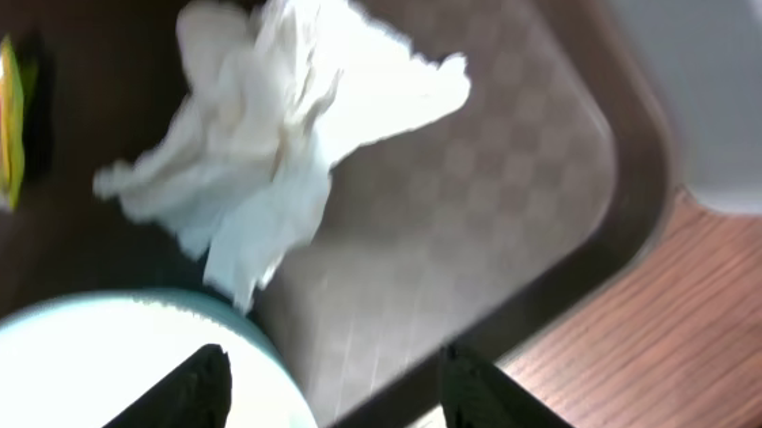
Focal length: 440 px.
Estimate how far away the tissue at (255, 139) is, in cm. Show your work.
True span: about 10.3 cm
Edge pixels: (176, 237), (362, 8)
Span in the image = sqrt((362 - 176)^2 + (237 - 8)^2) = 295 px
Depth = focal length * true span / span in the image = 440 * 10.3 / 295 = 15.4 cm
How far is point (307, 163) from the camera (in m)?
0.145
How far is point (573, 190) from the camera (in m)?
0.179
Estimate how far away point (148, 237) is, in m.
0.169
